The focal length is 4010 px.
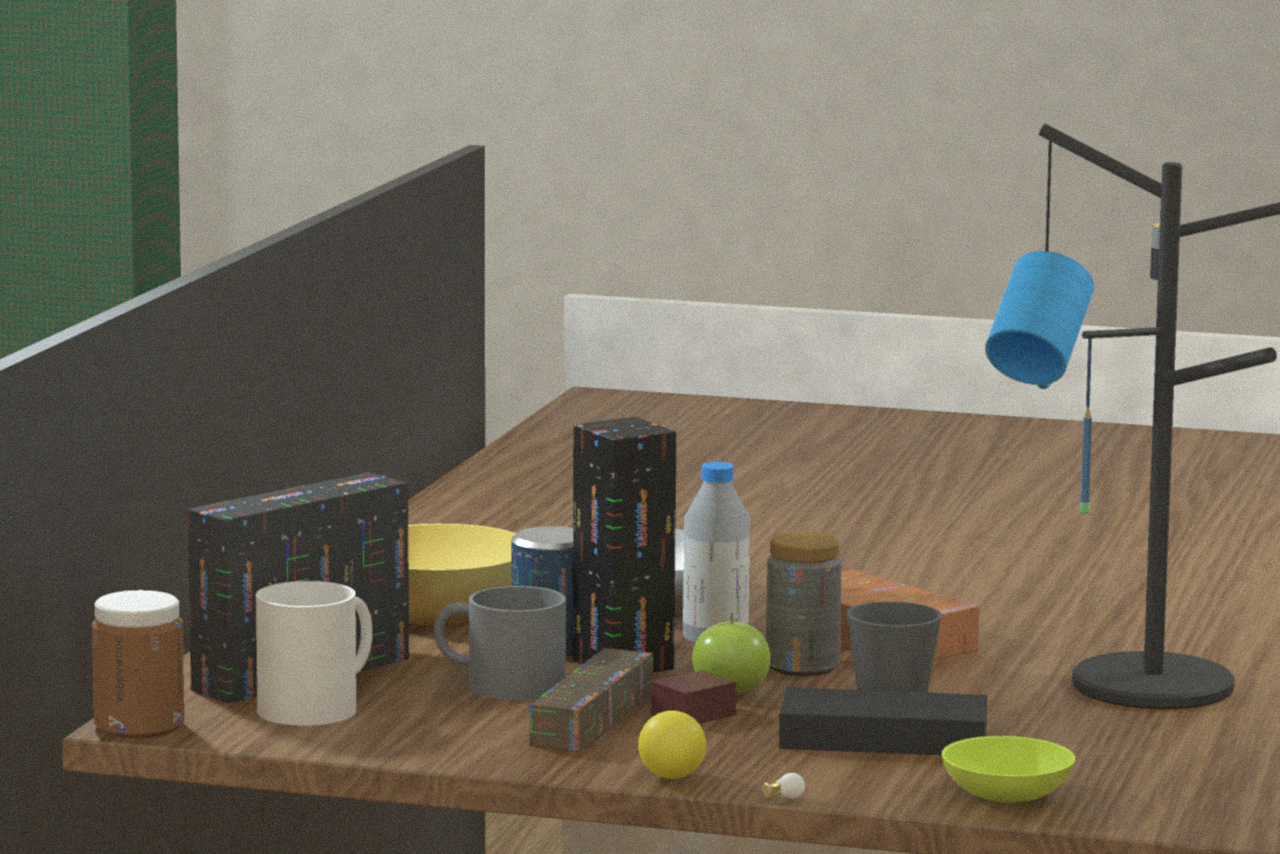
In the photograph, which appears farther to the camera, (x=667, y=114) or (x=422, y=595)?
(x=667, y=114)

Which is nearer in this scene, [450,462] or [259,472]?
[259,472]

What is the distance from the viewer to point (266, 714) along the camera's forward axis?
3.52 meters

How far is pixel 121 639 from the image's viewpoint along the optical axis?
3443 millimetres

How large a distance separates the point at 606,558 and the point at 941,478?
0.88 metres

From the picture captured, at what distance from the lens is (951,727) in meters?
3.43

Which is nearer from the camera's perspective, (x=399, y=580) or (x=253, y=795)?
(x=399, y=580)

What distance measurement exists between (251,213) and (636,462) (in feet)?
8.94

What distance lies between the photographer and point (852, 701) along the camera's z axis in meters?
3.48

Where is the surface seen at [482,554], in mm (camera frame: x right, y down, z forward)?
(-154, 125, 3924)

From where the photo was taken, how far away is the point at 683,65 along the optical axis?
648.9 centimetres

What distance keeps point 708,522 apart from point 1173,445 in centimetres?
101.9

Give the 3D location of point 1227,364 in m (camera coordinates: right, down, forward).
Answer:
(0.511, -0.054, 3.492)

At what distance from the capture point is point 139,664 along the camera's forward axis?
3.45 meters

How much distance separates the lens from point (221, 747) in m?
3.44

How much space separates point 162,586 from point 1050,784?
107.0 cm

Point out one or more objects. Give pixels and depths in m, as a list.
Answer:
- box (624,539): 3.633 m
- block (695,696): 3.514 m

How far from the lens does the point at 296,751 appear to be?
3435 mm
